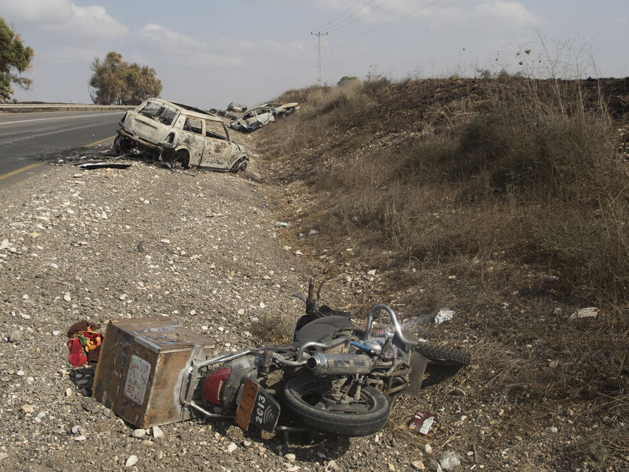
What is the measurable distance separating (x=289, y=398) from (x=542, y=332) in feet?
7.54

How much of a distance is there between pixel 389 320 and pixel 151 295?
2.30m

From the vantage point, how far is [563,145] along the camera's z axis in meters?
6.89

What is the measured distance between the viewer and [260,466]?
2.92m

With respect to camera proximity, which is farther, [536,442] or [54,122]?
[54,122]

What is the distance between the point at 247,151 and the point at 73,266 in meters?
12.7

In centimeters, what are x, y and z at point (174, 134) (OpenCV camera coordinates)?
(-280, -202, 1003)

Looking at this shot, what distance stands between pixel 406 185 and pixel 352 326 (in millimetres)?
5440

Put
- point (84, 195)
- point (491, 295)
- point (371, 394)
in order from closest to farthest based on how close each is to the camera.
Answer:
point (371, 394) < point (491, 295) < point (84, 195)

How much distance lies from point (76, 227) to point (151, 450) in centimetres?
370

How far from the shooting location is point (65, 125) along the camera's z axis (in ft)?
63.4

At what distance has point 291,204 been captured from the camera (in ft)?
33.6

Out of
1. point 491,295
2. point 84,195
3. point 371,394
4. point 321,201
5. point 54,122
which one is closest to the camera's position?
point 371,394

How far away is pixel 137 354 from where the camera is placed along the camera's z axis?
10.3ft

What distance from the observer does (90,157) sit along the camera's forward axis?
10243mm

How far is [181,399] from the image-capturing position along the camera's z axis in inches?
124

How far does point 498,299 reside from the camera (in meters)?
4.77

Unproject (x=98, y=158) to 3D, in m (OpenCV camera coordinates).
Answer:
(-4.34, -1.56, 10.03)

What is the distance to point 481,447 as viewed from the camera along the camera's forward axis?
3280 millimetres

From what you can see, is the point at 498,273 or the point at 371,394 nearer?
the point at 371,394

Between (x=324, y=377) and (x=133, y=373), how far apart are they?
3.90 ft

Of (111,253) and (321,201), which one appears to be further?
(321,201)

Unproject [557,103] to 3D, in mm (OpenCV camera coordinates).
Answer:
(4029, -2196, 8576)
